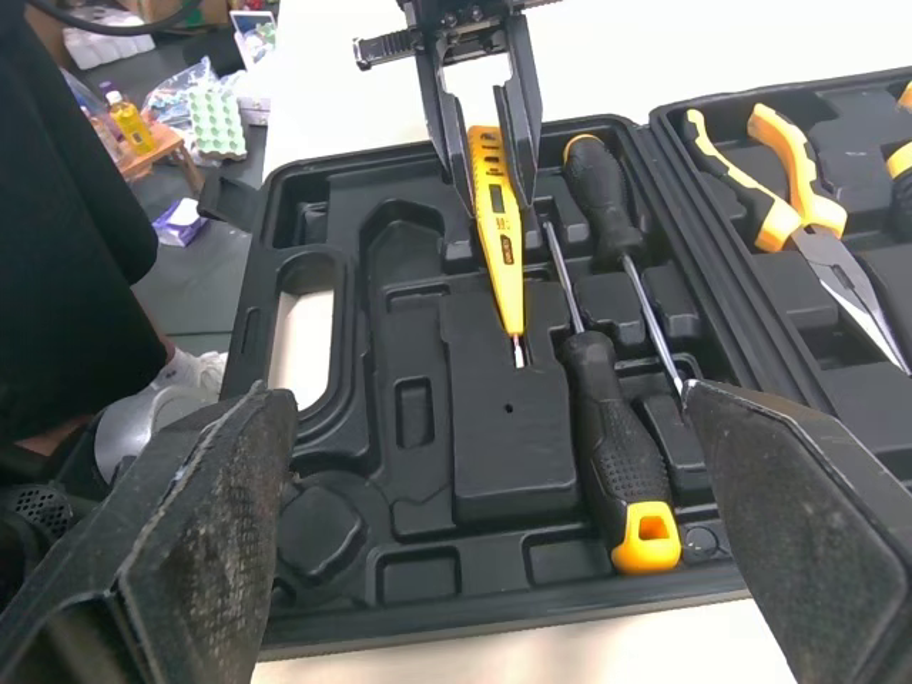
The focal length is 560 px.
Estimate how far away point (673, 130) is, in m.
0.26
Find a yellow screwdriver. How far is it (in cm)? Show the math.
Position in the image: (499, 217)
Endpoints: (483, 248), (522, 243)
Span in pixels = sqrt((522 - 483)^2 + (248 - 243)^2) = 39 px
Actual span: about 1.7 cm
Depth = focal length * actual span / span in pixels = 560 * 1.7 / 39 = 24.4 cm
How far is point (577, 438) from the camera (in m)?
0.18
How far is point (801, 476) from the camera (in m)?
0.07
